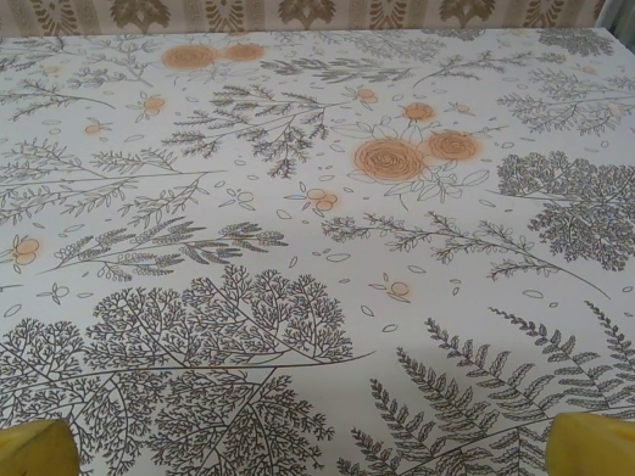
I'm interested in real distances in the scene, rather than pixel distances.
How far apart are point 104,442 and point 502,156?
0.817 feet

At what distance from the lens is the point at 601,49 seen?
0.382 meters

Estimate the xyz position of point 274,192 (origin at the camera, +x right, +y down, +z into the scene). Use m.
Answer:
(-0.023, -0.024, 0.254)

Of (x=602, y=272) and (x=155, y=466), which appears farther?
(x=602, y=272)

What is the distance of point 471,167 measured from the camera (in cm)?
27.3

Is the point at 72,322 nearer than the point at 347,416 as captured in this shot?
No

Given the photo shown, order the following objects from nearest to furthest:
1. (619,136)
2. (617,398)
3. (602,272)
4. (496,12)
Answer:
(617,398) < (602,272) < (619,136) < (496,12)

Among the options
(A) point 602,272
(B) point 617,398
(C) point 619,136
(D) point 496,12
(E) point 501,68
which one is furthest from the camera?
(D) point 496,12

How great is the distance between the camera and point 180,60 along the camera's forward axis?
0.353 meters

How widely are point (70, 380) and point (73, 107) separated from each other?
0.658 ft

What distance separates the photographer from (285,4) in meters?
0.414

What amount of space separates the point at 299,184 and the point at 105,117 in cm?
13.9

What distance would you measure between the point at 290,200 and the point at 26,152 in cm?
15.9

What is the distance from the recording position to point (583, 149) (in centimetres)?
28.9

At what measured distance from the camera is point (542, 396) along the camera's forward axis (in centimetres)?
17.8

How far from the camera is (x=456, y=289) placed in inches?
8.36

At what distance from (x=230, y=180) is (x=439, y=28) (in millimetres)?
288

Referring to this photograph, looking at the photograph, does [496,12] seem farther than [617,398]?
Yes

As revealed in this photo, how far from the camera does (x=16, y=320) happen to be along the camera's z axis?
7.64 inches

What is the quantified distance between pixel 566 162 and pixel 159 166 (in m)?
0.233

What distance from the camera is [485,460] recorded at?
0.528 feet

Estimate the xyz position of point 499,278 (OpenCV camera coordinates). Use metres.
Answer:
(0.083, 0.018, 0.218)

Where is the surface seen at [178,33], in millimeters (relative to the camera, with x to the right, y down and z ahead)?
(-122, -180, 421)
